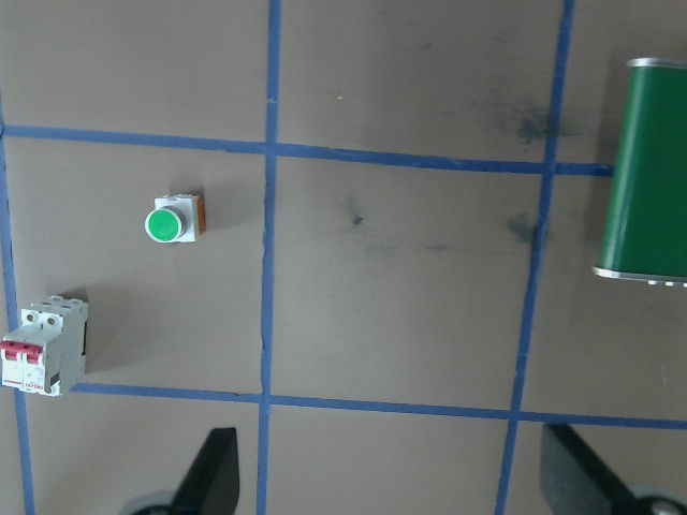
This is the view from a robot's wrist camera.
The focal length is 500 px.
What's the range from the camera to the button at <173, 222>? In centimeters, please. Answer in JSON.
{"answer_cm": 38.6}
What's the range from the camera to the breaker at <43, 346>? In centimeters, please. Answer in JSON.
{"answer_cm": 40.2}
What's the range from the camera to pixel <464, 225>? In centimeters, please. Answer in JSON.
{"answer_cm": 44.5}
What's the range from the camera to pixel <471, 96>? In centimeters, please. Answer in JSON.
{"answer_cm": 42.3}
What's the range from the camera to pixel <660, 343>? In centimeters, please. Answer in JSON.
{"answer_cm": 46.7}
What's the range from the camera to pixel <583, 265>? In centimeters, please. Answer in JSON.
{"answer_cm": 45.2}
